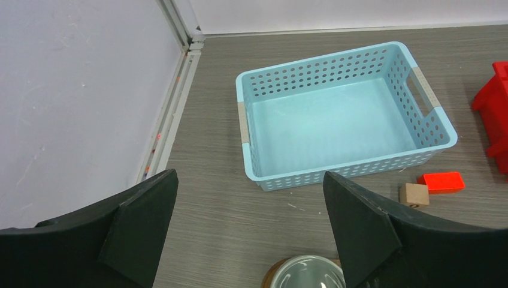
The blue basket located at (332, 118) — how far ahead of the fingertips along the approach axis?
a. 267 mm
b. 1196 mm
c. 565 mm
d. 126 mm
a.
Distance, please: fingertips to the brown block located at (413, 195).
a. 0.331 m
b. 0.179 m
a.
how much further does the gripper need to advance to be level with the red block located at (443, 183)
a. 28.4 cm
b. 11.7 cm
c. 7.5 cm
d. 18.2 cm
b.
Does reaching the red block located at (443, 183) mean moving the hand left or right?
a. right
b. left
a.
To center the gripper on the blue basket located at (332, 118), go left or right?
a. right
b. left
a.
